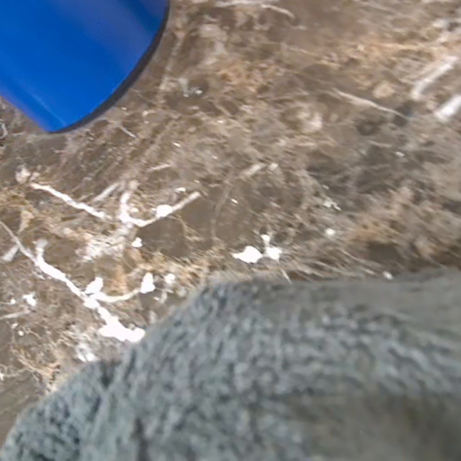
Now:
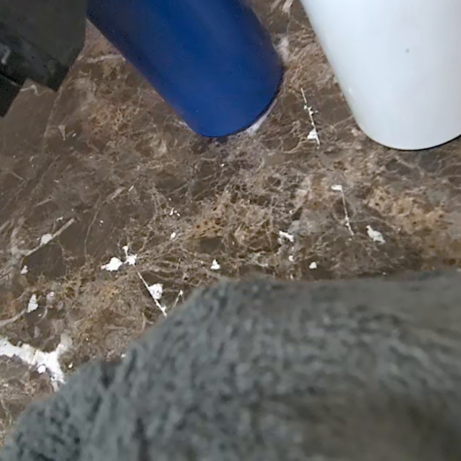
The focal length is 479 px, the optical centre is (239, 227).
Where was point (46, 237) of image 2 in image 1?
[164, 209]
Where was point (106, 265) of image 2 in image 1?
[240, 255]
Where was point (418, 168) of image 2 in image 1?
out of view
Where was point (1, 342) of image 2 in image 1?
[110, 321]
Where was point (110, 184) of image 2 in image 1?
[245, 157]
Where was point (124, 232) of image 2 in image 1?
[264, 218]
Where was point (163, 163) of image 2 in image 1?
[317, 141]
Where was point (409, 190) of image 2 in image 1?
out of view
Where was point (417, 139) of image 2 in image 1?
out of view
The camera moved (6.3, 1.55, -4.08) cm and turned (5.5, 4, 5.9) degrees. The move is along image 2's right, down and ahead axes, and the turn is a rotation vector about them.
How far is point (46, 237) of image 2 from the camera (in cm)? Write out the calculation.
Match in image 1: (164, 209)
Lens distortion: small
Without the rotation = (164, 209) rotated by (-5.5, -4, -5.9) degrees = (130, 265)
Shift in x = 130 - 46 = 84 px
Pixels from centre = 130 - 239 = -109 px
Depth = (focal length · move right - pixels from centre · move ahead) / shift = (479 · 6.3 - (-109) · (-4.08)) / 84 = (3017.7 - 444.72) / 84 = 2572.98 / 84 = 30.6 cm
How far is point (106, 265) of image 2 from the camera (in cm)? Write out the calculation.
Match in image 1: (240, 255)
Lens distortion: small
Without the rotation = (240, 255) rotated by (-5.5, -4, -5.9) degrees = (212, 303)
Shift in x = 212 - 106 = 106 px
Pixels from centre = 212 - 239 = -27 px
Depth = (focal length · move right - pixels from centre · move ahead) / shift = (479 · 6.3 - (-27) · (-4.08)) / 106 = (3017.7 - 110.16) / 106 = 2907.54 / 106 = 27.4 cm
